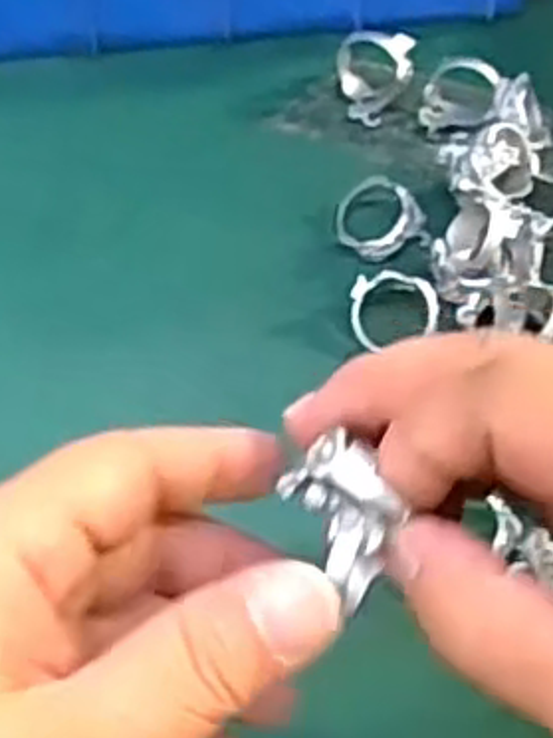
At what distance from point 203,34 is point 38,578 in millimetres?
265

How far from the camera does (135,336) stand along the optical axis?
1.218 feet

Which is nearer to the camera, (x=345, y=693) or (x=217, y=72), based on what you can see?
(x=345, y=693)

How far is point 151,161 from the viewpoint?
40.2 centimetres

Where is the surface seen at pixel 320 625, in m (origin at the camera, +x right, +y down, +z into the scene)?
(0.007, 0.044, 0.198)

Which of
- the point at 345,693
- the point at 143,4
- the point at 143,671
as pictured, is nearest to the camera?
the point at 143,671

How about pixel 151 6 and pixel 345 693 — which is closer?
pixel 345 693

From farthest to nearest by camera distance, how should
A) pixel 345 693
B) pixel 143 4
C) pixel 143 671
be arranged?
pixel 143 4, pixel 345 693, pixel 143 671

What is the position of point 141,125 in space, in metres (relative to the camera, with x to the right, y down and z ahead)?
(-0.046, -0.083, 0.409)

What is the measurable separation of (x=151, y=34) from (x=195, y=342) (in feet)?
0.391

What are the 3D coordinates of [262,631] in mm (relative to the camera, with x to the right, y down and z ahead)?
(-2, 44, 196)

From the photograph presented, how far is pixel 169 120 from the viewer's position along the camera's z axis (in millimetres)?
410

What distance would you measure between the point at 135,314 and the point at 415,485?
174 mm

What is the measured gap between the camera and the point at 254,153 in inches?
15.77

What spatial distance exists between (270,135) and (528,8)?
114mm

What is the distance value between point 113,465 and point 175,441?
0.68 inches

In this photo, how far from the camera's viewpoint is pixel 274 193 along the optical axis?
15.47 inches

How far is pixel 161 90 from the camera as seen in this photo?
1.361 feet

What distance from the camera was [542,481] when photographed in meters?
0.205

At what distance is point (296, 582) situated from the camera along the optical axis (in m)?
0.198

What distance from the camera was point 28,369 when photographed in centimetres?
36.1

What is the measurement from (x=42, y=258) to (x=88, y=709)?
22.1 centimetres

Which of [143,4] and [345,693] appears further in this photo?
[143,4]
